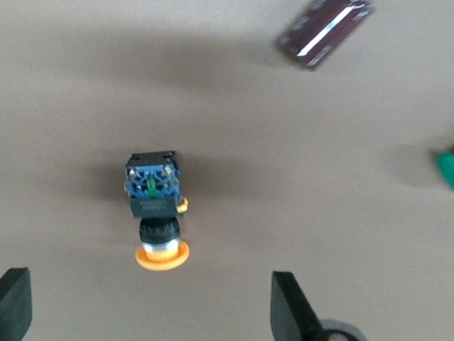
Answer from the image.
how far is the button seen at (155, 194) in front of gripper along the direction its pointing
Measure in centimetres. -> 11.2
